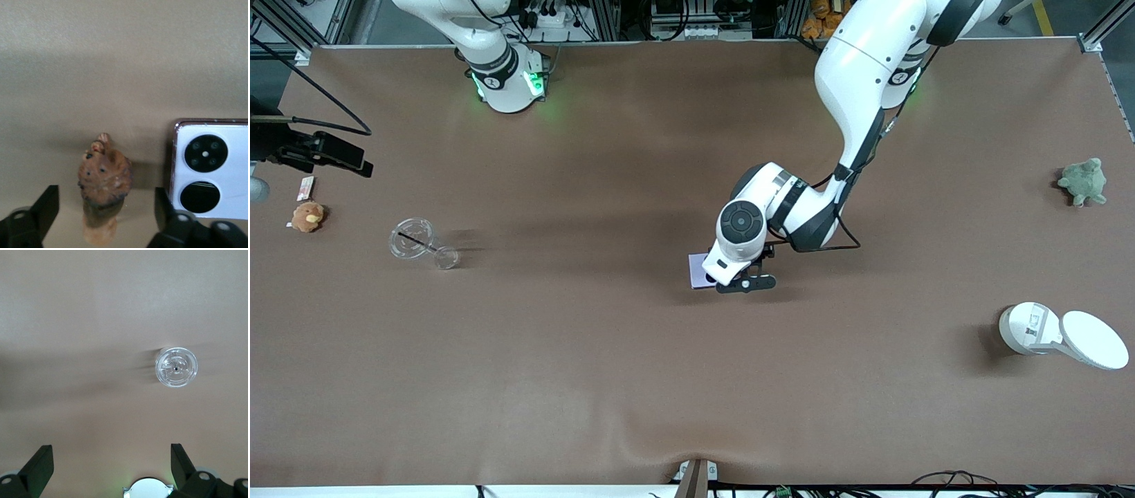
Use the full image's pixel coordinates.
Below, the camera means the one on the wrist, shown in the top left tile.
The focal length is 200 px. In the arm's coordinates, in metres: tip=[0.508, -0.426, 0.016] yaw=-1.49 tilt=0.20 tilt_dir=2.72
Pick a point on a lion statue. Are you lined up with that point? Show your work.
Lion statue: at (103, 181)
Spot straight below the gripper: (106, 201)
Error right in the picture ≈ 0.008 m
Error up in the picture ≈ 0.047 m
Picture right, in the arm's axes = (cos(yaw), sin(yaw)) = (cos(-1.49), sin(-1.49)) = (0.081, -0.997)
Picture up, in the arm's axes = (-sin(yaw), cos(yaw)) = (0.997, 0.081)
Move = error right × picture right + error up × picture up = 0.008 × (0.081, -0.997) + 0.047 × (0.997, 0.081) = (0.048, -0.004) m
New position = tip + move = (0.508, -0.426) + (0.048, -0.004) = (0.556, -0.430) m
Length of the move = √(0.048² + (-0.004)²) = 0.048 m
Lined up (within 0.02 m)? 0.048 ≥ 0.02, so no
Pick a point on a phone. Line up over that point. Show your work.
Phone: at (221, 175)
Spot straight below the gripper: (106, 201)
Error right in the picture ≈ 0.089 m
Error up in the picture ≈ 0.025 m
Picture right, in the arm's axes = (cos(yaw), sin(yaw)) = (cos(-1.49), sin(-1.49)) = (0.081, -0.997)
Picture up, in the arm's axes = (-sin(yaw), cos(yaw)) = (0.997, 0.081)
Move = error right × picture right + error up × picture up = 0.089 × (0.081, -0.997) + 0.025 × (0.997, 0.081) = (0.032, -0.087) m
New position = tip + move = (0.508, -0.426) + (0.032, -0.087) = (0.540, -0.513) m
Length of the move = √(0.032² + (-0.087)²) = 0.093 m
Lined up already (within 0.02 m)? 0.093 ≥ 0.02, so no
